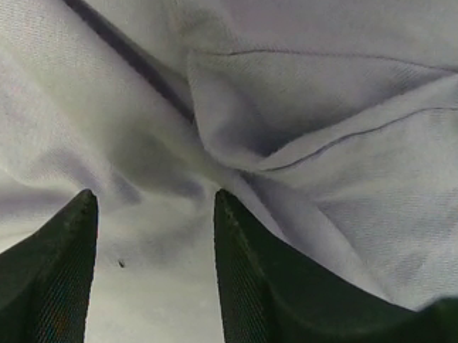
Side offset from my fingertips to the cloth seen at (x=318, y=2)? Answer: Best guess: 37 millimetres to the right.
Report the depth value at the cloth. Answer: I'd say 124 millimetres.
